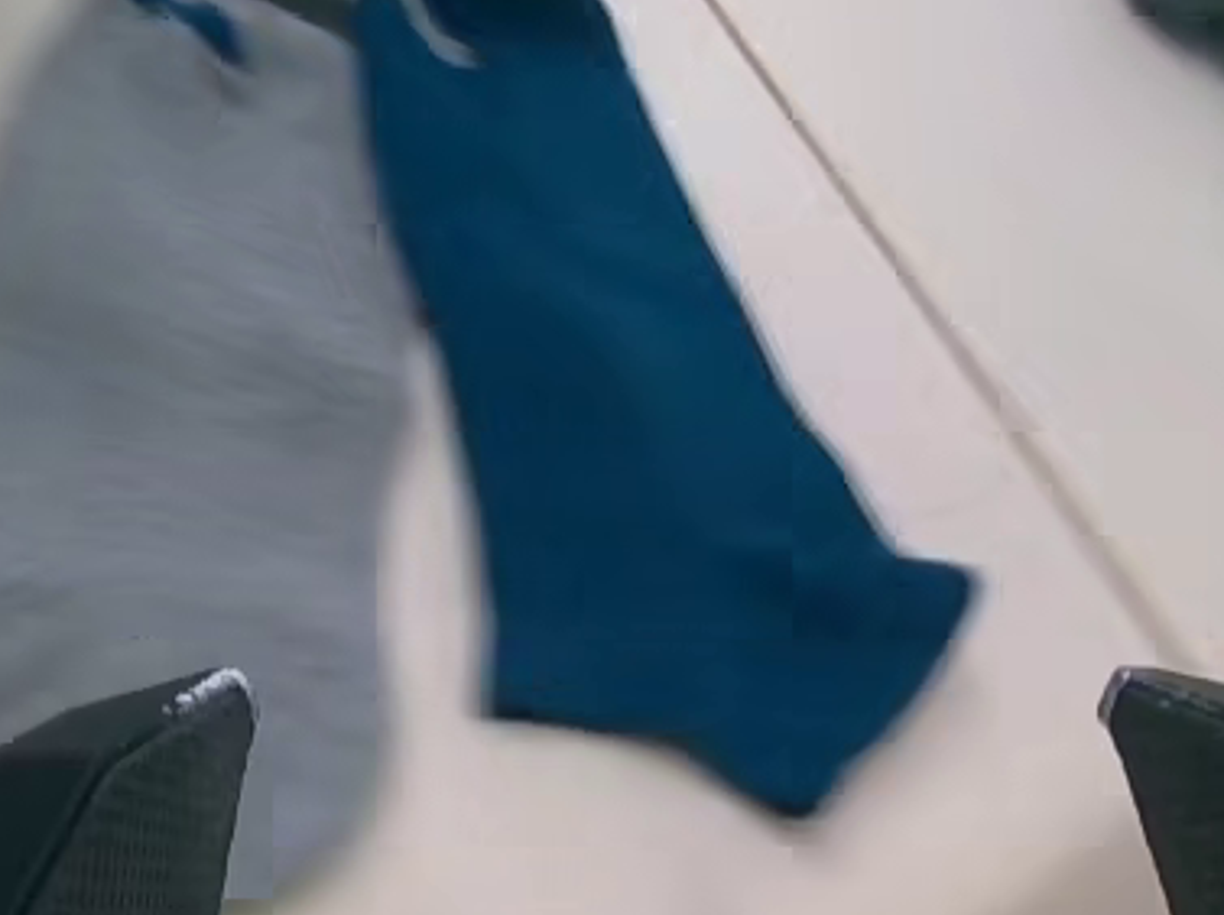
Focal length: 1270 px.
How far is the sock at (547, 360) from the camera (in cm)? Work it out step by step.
True size ~ 16.7 cm
Edges: (363, 75), (828, 794)
Apparent size = sqrt((828 - 363)**2 + (794 - 75)**2) = 856 px
Distance = focal length * true size / apparent size = 1270 * 16.7 / 856 = 24.8 cm
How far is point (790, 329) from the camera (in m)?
0.278
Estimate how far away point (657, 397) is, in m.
0.246
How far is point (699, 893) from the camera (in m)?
0.203
